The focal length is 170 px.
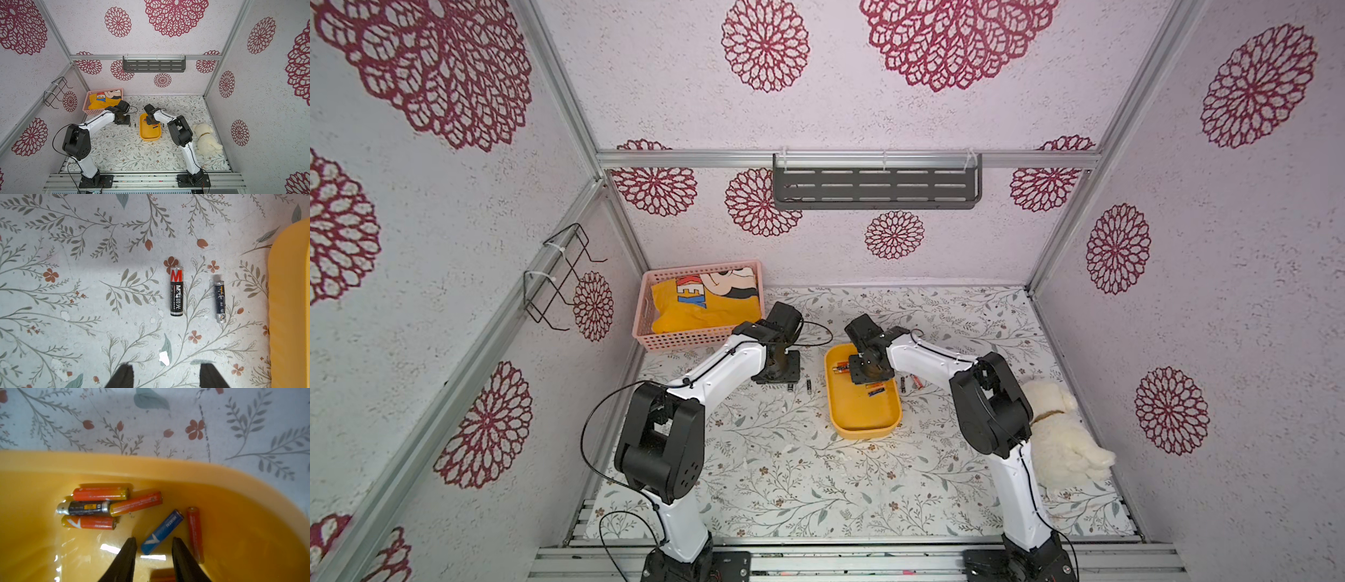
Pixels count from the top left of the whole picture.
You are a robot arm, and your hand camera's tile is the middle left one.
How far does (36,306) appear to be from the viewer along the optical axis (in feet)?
0.632

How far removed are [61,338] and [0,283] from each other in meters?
0.083

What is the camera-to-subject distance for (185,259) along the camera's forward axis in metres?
0.176

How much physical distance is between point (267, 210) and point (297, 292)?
0.098 m

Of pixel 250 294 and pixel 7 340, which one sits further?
pixel 7 340

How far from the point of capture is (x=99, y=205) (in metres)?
0.173

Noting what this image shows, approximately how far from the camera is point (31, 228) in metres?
0.180

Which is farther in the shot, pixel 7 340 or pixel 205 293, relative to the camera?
pixel 7 340

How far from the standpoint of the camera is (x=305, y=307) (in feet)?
0.350

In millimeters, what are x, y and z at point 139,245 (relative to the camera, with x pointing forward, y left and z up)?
(176, 16, 45)

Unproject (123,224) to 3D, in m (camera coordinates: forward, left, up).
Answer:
(0.174, 0.032, 0.066)

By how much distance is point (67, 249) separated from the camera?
0.596 feet

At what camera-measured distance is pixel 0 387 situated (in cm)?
21.0

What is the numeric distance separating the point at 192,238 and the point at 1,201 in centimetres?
19.8

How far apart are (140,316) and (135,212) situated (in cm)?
10.3

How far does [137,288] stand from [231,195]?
137mm

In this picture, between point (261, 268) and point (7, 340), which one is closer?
point (261, 268)

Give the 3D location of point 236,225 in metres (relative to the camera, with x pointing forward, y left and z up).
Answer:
(0.167, -0.088, 0.067)

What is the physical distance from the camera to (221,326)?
0.184 metres

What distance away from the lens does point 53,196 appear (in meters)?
0.174

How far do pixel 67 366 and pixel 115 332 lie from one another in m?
0.064
